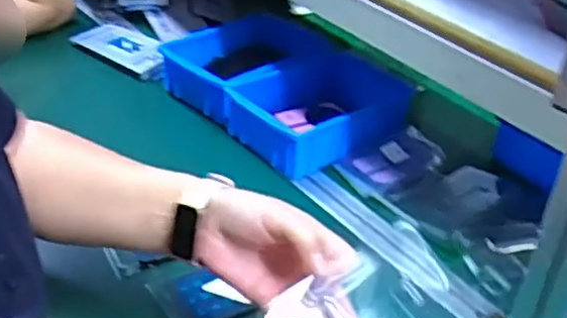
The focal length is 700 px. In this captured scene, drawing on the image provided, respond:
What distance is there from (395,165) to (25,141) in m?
0.393

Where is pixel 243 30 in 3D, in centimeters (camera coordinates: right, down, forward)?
(-5.4, -17.4, 95.0)

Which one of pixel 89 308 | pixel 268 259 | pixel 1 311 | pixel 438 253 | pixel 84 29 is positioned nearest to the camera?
pixel 1 311

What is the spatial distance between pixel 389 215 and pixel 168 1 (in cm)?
53.4

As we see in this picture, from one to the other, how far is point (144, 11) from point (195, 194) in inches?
23.93

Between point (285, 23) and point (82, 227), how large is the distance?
508 mm

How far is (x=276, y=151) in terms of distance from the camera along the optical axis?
2.511ft

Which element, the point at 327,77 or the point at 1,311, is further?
the point at 327,77

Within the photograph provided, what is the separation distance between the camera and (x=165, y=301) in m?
0.603

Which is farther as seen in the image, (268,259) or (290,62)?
(290,62)

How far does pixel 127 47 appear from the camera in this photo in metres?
0.956

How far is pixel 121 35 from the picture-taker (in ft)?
3.236

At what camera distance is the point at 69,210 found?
1.734 feet

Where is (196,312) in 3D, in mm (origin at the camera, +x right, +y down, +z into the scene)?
(-75, 131, 593)

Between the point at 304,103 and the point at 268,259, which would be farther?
the point at 304,103

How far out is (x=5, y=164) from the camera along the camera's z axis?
0.488 metres

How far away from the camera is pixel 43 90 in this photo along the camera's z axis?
0.975m

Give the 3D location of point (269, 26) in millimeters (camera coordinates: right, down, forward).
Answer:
(-19, -180, 951)

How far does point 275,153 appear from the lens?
76.6cm

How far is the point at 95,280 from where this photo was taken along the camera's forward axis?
2.024 feet

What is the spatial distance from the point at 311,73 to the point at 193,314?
1.372 feet

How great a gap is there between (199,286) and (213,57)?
1.314 ft

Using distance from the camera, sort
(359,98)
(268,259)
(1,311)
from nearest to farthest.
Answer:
1. (1,311)
2. (268,259)
3. (359,98)
